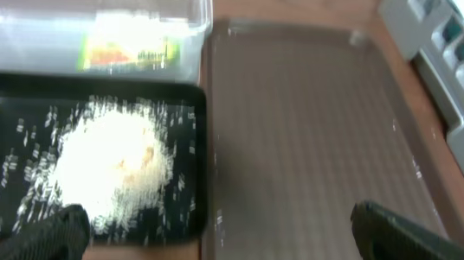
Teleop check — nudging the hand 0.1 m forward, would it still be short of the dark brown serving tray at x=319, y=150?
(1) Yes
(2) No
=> 1
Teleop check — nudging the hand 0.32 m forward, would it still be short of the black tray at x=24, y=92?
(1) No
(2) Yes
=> 1
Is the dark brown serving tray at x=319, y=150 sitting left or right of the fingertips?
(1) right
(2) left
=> 1
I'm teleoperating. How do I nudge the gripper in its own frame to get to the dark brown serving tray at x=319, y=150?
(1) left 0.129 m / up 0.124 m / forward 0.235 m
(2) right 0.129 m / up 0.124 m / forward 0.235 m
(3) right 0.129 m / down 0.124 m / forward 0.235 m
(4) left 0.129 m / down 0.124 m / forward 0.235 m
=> 3
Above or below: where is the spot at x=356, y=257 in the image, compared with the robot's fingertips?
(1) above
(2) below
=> 2
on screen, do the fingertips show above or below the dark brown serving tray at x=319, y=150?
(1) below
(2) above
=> 1
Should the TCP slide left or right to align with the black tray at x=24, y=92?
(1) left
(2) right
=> 1
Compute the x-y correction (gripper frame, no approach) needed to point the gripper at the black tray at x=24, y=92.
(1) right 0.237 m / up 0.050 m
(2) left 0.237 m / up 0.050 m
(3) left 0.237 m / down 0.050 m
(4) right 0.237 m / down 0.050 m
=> 3
